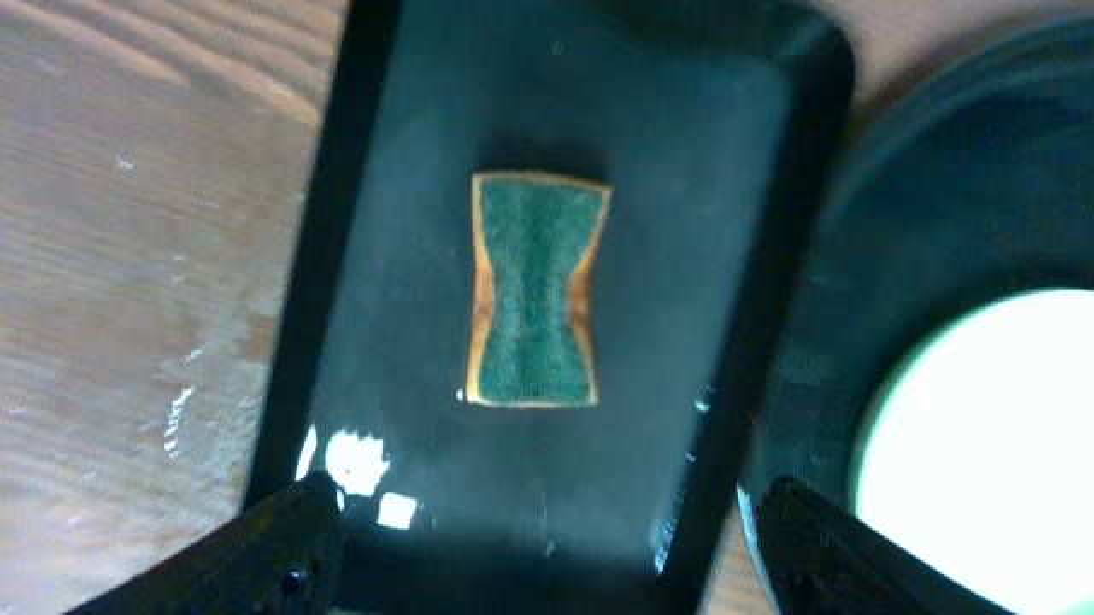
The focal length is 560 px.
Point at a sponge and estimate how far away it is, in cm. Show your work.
Position in the image: (539, 291)
Endpoints: (534, 407), (542, 171)
Size in pixels = sqrt((542 - 534)**2 + (407 - 171)**2) = 236 px
Real size ~ 9.3 cm
Distance = focal length * real size / size in pixels = 560 * 9.3 / 236 = 22.1 cm
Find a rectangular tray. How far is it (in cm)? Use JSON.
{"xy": [684, 190], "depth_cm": 24.6}
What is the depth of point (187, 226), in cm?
22.6
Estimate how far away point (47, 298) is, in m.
0.224
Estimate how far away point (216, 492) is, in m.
0.241
